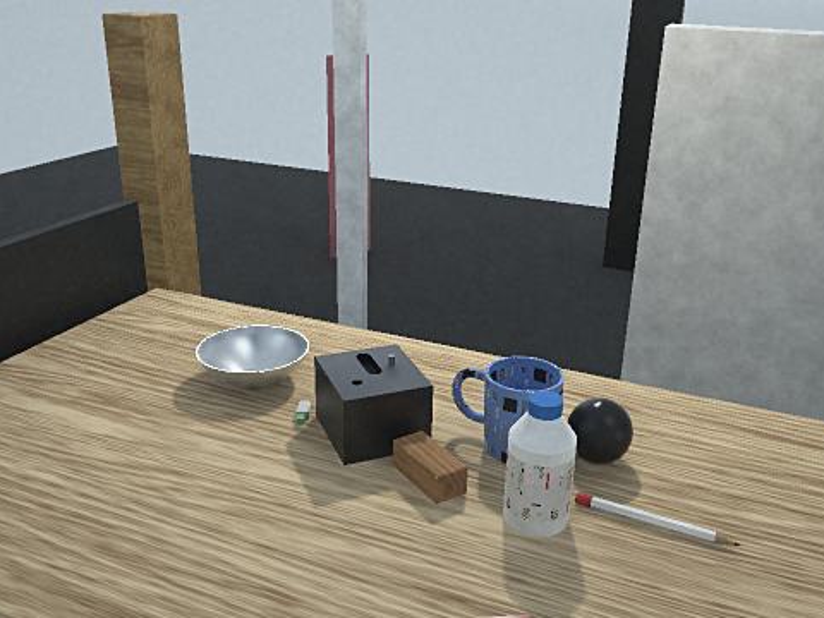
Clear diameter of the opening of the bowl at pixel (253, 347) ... 5.0 inches
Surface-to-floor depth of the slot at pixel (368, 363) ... 0.4 inches
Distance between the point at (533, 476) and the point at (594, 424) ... 4.9 inches
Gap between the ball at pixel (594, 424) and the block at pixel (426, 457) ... 4.6 inches
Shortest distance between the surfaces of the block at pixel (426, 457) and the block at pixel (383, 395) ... 0.4 inches
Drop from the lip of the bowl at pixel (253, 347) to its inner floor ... 1.6 inches
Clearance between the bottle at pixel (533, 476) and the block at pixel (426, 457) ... 1.6 inches
